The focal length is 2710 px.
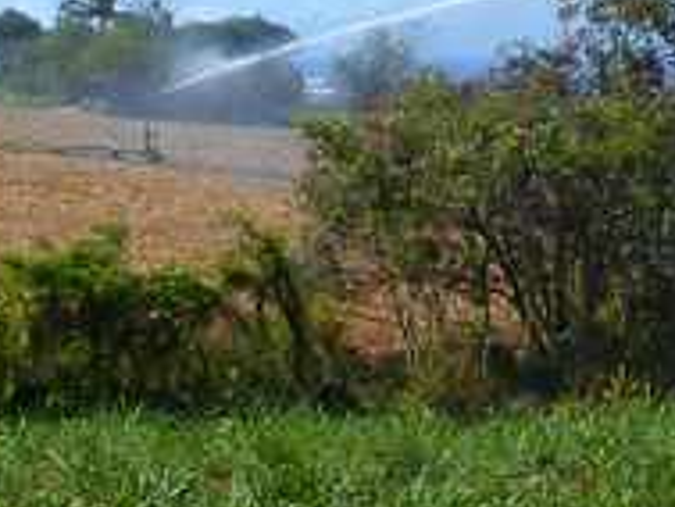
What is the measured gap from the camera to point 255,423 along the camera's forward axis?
12670mm

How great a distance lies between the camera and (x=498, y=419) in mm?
13546

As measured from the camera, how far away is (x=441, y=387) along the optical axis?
1753cm

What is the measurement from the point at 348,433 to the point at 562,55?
1071 centimetres

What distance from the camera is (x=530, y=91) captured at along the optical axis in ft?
64.6

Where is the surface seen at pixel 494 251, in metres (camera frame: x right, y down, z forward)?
(1.08, -0.01, 18.56)

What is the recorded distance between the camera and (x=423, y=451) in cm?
1020

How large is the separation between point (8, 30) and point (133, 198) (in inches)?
1744

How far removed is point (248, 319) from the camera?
1683 centimetres

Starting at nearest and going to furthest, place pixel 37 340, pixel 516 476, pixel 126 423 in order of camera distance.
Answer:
1. pixel 516 476
2. pixel 126 423
3. pixel 37 340

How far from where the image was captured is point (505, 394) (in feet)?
58.7

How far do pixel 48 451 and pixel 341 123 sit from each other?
9.25 meters

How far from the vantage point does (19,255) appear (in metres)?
16.4

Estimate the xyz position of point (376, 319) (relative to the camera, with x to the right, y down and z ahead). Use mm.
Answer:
(273, 450, 18423)

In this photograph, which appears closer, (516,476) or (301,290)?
(516,476)

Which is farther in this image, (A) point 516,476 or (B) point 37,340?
(B) point 37,340

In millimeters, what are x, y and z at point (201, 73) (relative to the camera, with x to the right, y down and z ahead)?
(-2046, -2748, 41710)

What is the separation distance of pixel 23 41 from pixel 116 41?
1859 centimetres

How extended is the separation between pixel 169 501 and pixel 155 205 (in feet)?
85.6

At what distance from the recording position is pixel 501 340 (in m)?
18.6

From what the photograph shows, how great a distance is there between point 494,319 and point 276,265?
2.35 m

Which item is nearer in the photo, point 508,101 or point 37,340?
point 37,340

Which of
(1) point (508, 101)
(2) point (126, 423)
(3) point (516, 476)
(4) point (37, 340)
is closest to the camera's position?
(3) point (516, 476)
